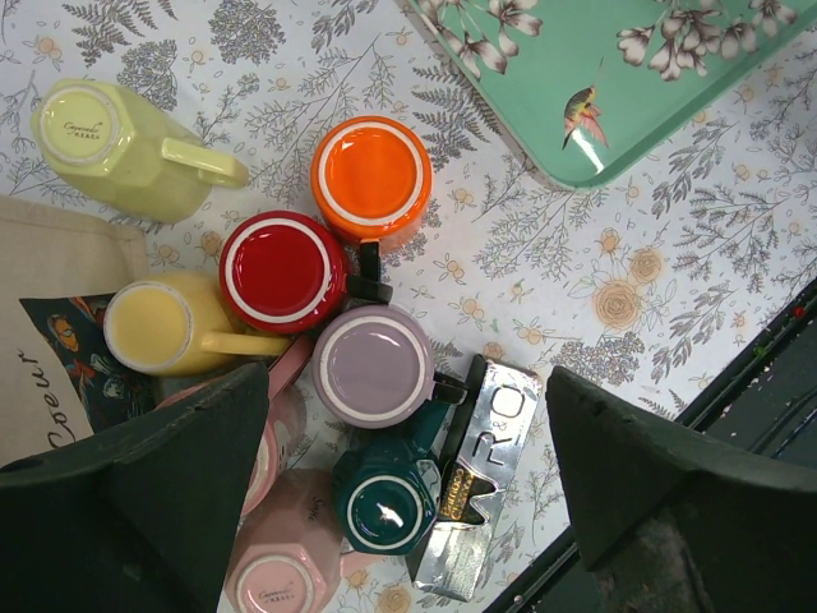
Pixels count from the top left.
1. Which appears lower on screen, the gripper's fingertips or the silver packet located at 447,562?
The silver packet located at 447,562 is lower in the picture.
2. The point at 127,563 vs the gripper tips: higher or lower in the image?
In the image, the point at 127,563 appears lower than the gripper tips.
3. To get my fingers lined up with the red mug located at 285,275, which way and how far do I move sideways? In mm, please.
Compared with the fingertips, the red mug located at 285,275 sits off to the side by 82 millimeters to the left.
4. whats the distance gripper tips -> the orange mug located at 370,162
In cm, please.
The distance separating the orange mug located at 370,162 from the fingertips is 22 centimeters.
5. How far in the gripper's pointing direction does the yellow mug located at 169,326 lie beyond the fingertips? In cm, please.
Along where the gripper points, the separation between its tips and the yellow mug located at 169,326 is 11 centimeters.
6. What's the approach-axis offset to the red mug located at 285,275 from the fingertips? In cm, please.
The forward offset of the red mug located at 285,275 from the gripper's fingertips along the tool axis is 15 centimeters.
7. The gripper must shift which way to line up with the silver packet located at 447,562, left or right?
With the gripper as reference, the silver packet located at 447,562 sits to the right.
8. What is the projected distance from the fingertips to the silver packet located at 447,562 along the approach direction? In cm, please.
Looking down the gripper's axis, the fingertips are behind the silver packet located at 447,562 by 2 centimeters.
